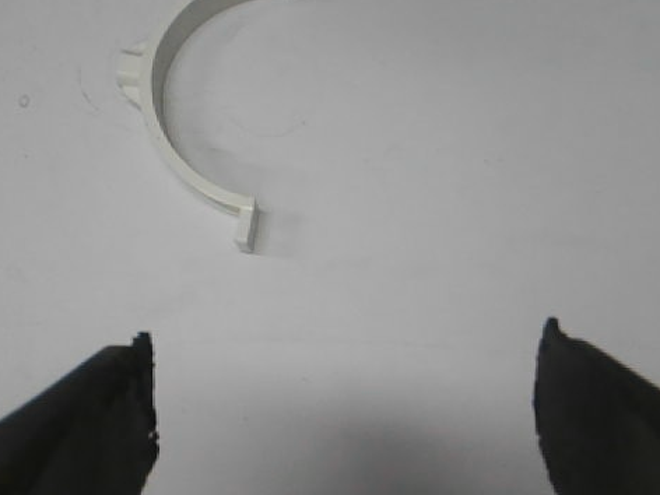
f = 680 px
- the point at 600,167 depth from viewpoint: 12.7 inches
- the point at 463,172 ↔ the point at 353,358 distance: 4.0 inches
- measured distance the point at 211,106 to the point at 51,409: 10.2 inches
